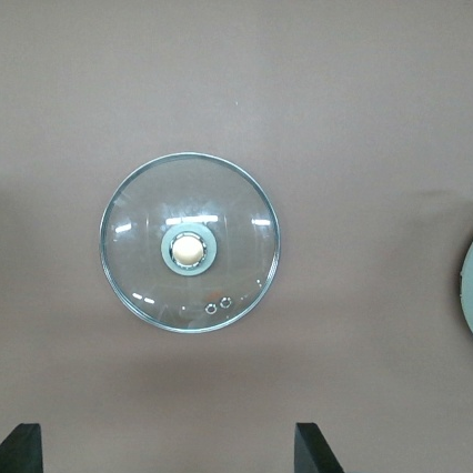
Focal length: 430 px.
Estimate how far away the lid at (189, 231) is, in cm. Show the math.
Actual size ≈ 23.7 cm
Opposite edges: (189, 153), (189, 331)
Apparent size = 331 - 153 = 178 px
Depth = focal length * actual size / apparent size = 430 * 23.7 / 178 = 57.3 cm
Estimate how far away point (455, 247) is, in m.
0.564
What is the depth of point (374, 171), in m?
0.553
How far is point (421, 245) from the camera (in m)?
0.565
